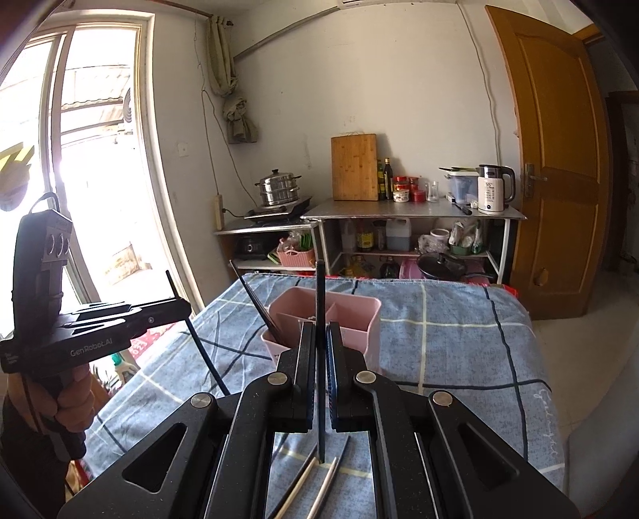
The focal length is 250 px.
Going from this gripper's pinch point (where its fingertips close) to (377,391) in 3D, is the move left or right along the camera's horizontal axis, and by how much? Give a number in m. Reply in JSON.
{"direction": "right", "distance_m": 0.018}

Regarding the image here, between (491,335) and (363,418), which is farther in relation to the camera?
(491,335)

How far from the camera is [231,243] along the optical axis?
1.661m

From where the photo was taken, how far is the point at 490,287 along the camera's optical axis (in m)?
0.477

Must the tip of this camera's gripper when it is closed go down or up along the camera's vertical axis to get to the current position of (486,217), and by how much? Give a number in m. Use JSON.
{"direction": "up", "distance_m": 0.275}

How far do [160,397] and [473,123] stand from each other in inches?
73.30

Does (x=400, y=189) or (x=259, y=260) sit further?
(x=259, y=260)

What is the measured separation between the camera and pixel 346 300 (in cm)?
33.6

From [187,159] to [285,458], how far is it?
1556mm

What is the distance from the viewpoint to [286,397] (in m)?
0.073

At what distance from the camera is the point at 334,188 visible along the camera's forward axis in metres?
1.579

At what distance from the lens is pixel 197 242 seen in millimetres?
1409

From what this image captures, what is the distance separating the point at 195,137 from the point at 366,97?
1118mm

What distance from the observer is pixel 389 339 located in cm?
42.3

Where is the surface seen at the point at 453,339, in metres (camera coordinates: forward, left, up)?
(0.384, -0.247, -0.130)

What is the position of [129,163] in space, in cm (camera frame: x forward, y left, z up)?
(230.8, 246.6, 136.9)

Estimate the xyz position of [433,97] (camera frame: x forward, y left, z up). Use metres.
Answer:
(1.126, -0.720, 1.057)

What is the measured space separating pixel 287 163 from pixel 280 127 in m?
0.286

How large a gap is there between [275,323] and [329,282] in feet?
1.045

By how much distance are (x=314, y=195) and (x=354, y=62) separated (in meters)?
1.013

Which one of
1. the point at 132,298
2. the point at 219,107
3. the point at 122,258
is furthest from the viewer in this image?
the point at 122,258

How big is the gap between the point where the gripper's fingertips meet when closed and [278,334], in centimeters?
22.7

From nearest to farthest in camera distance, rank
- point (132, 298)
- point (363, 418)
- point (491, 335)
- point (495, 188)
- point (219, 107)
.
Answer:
point (363, 418) → point (491, 335) → point (495, 188) → point (219, 107) → point (132, 298)

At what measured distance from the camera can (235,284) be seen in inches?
28.79

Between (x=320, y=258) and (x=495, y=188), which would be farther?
(x=320, y=258)

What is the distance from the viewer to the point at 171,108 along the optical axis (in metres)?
1.050

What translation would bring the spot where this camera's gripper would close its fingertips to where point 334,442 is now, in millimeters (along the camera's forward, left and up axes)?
(131, -20, -189)
